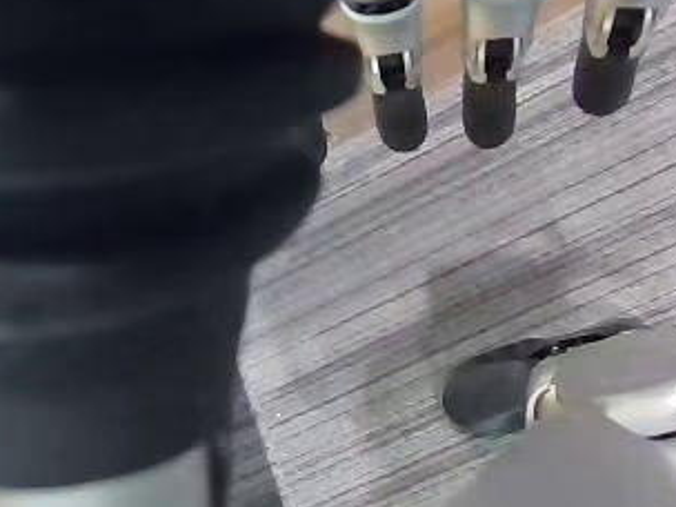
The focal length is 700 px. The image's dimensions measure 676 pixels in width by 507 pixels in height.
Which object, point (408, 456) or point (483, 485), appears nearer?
point (483, 485)

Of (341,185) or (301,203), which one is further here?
(341,185)

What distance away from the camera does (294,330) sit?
24.77 inches

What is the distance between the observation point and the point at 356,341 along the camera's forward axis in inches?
24.02

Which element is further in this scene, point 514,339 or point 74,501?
point 514,339

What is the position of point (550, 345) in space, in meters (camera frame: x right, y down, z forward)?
(0.167, 0.073, 0.545)

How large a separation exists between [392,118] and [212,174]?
15.1 centimetres

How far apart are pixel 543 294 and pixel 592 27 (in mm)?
432

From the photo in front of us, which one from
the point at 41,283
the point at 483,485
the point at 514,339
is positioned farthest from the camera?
the point at 514,339

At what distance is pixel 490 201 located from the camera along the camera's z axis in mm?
582

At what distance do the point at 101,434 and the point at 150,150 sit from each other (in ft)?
0.089

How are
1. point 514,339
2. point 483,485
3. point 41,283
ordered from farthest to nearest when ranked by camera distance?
1. point 514,339
2. point 483,485
3. point 41,283

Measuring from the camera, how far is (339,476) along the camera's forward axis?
1.999 ft

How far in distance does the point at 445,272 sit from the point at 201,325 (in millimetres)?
530

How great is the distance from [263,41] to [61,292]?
2.8 cm

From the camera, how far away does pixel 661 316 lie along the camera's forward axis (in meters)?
0.540

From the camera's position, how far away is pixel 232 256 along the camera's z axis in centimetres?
6.9

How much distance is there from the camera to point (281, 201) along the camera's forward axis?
0.240 feet

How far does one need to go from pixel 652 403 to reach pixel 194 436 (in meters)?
0.231

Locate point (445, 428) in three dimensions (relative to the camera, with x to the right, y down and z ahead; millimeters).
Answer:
(90, 145, 582)

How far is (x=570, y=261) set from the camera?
561mm

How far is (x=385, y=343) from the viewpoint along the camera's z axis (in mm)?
602

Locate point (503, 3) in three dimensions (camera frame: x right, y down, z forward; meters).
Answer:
(0.037, -0.055, 0.152)
